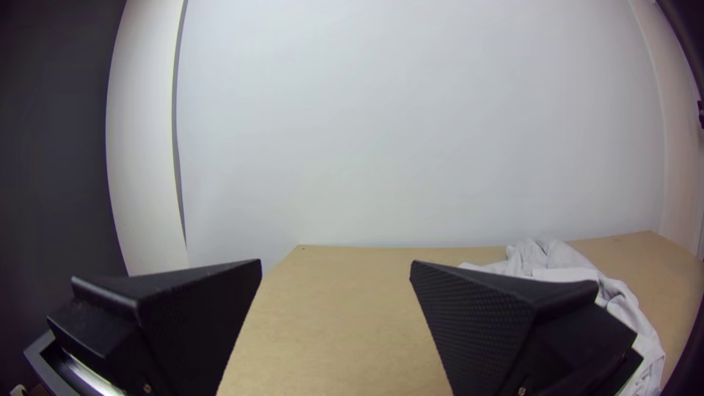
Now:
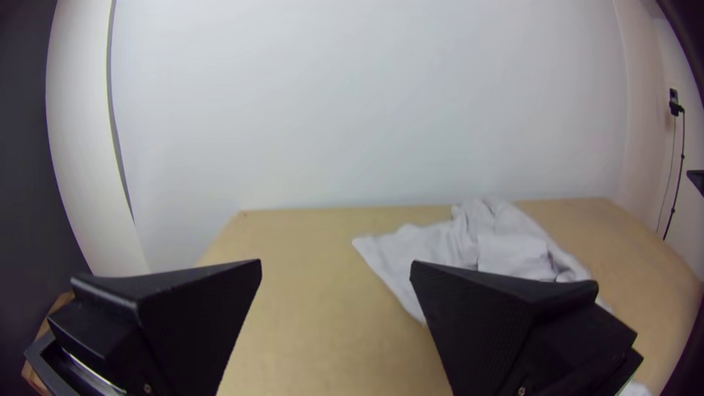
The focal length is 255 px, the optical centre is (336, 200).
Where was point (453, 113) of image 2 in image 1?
[506, 153]
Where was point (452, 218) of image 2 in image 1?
[507, 257]
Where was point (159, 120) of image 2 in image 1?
[223, 149]
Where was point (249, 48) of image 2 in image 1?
[315, 88]
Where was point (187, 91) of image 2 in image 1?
[253, 124]
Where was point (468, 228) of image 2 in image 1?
[523, 266]
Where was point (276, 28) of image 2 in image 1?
[340, 70]
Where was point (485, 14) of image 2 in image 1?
[529, 52]
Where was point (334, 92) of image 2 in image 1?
[396, 134]
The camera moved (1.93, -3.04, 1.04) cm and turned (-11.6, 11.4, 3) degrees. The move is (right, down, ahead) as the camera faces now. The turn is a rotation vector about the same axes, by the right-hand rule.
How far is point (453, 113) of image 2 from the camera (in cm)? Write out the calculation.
In image 1: (506, 153)
Lens distortion: too large to triangulate
Estimated depth ≈ 50.3 cm
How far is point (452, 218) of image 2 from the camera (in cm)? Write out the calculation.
In image 1: (507, 257)
Lens distortion: too large to triangulate
Estimated depth ≈ 50.0 cm
